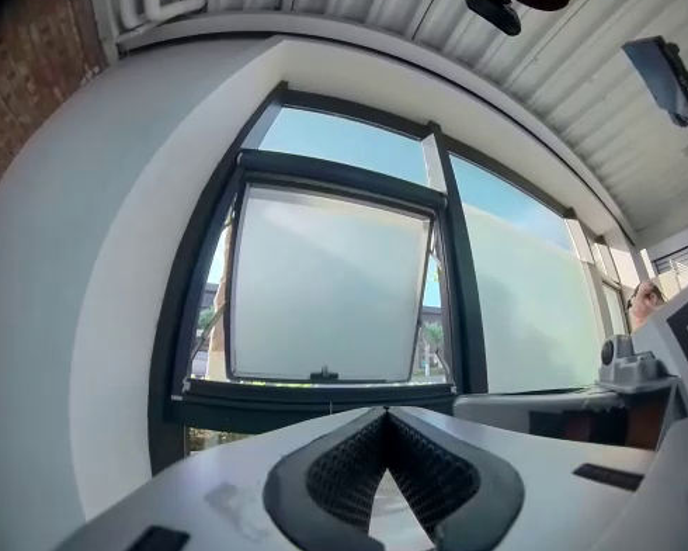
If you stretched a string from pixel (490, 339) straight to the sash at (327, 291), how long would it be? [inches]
Roughly 27.8 inches in a straight line.
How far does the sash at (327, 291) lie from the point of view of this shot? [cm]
Somewhere near 86.9 centimeters.
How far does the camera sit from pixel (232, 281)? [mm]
Looks like 786 millimeters.
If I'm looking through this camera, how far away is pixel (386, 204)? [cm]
That's 83.7 centimeters.
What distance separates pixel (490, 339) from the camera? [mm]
Estimated at 710 millimeters.
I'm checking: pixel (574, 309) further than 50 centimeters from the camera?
Yes
